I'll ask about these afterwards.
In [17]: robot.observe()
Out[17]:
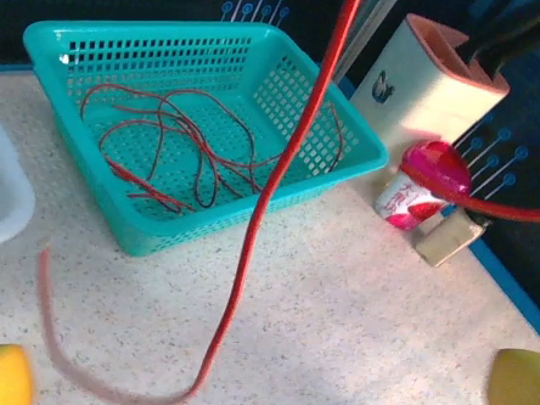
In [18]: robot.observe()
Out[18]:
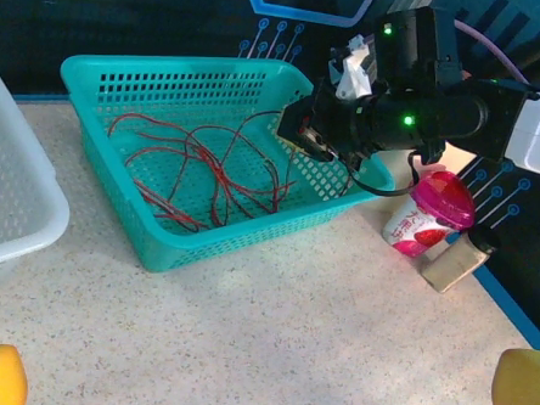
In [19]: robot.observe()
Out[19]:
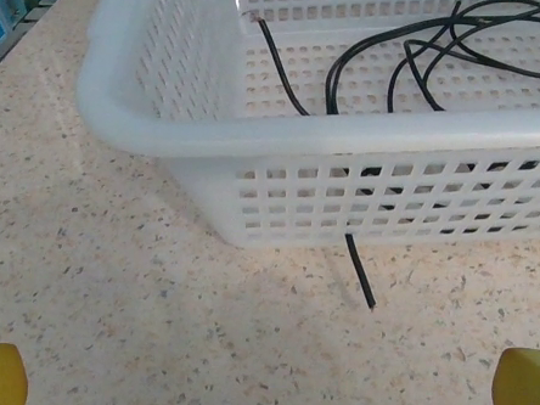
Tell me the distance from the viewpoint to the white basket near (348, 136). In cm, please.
12.8

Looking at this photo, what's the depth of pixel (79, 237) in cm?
24.0

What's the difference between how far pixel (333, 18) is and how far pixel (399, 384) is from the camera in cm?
15.7

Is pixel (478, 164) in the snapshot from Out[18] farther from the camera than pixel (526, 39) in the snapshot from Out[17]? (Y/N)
Y.

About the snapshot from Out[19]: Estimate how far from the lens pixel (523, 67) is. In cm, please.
31.3

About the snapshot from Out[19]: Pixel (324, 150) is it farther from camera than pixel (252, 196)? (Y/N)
N.

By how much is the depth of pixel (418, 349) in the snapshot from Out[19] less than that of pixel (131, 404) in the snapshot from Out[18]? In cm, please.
19.7

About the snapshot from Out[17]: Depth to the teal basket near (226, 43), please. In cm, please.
61.1

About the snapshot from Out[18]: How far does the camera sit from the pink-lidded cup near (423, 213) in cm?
63.3

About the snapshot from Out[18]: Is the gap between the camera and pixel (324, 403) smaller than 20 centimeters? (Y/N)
N.

